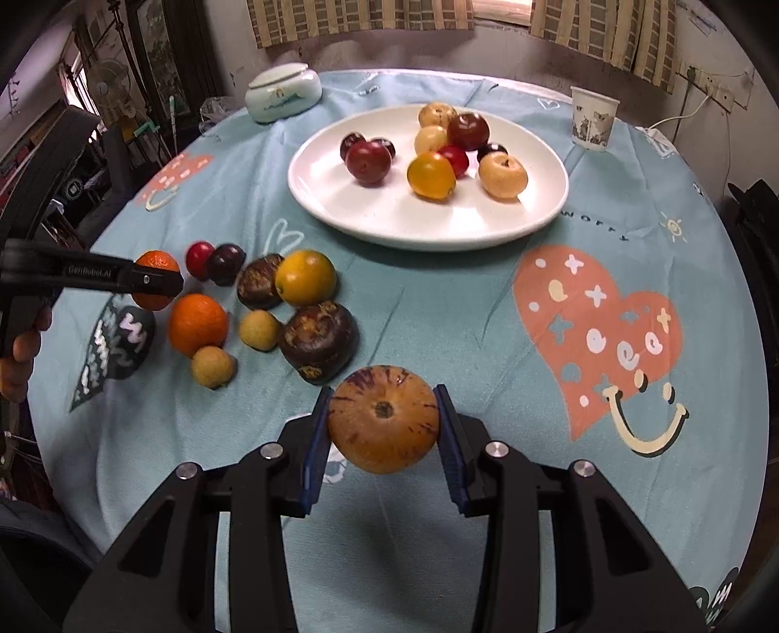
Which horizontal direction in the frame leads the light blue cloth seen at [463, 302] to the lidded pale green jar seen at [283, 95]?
left

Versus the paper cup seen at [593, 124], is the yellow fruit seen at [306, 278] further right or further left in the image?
left

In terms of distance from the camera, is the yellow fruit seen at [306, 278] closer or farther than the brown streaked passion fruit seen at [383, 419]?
farther

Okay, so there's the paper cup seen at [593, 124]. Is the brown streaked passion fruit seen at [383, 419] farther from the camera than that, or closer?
closer

